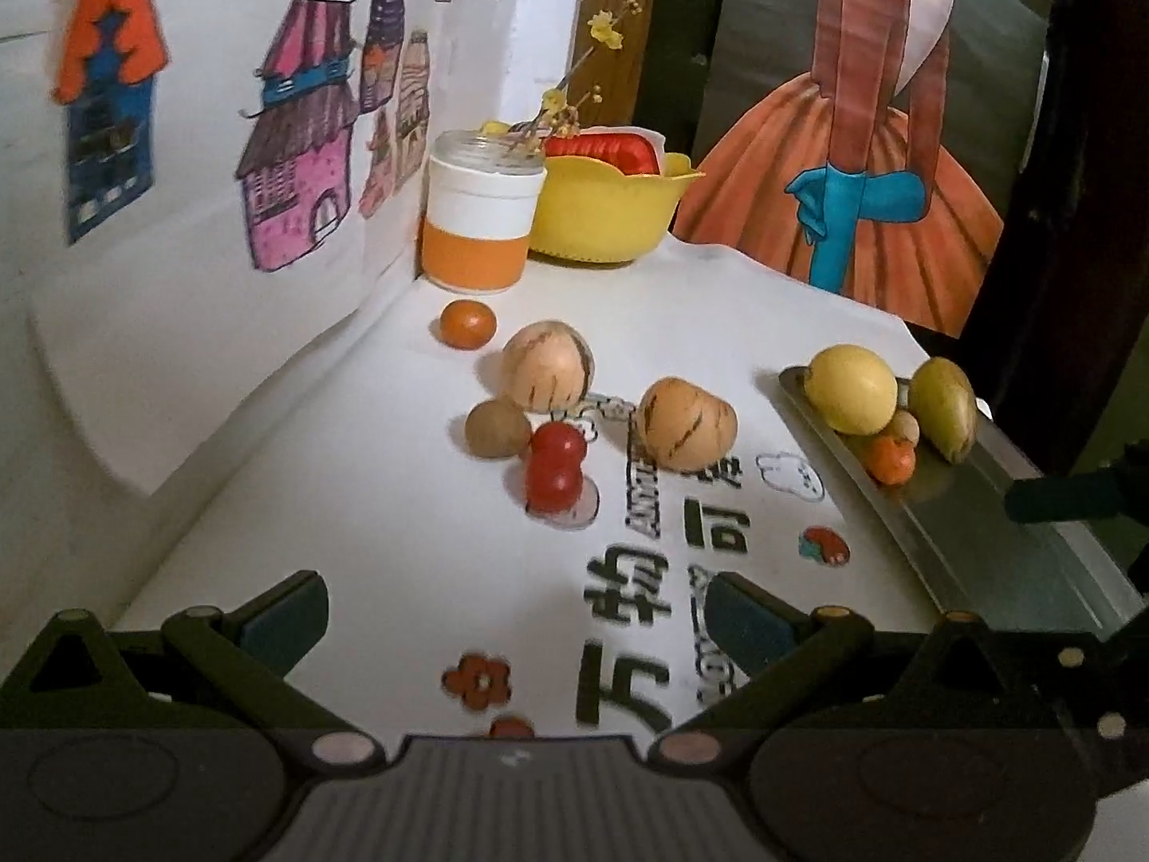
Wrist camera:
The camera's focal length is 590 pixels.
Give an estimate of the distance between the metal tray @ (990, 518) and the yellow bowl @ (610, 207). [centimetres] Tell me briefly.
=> Somewhere around 35.9 cm.
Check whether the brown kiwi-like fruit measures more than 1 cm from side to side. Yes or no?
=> yes
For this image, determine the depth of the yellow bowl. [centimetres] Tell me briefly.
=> Close to 44.1 cm.
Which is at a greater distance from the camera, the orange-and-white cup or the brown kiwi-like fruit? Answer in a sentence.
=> The orange-and-white cup is further.
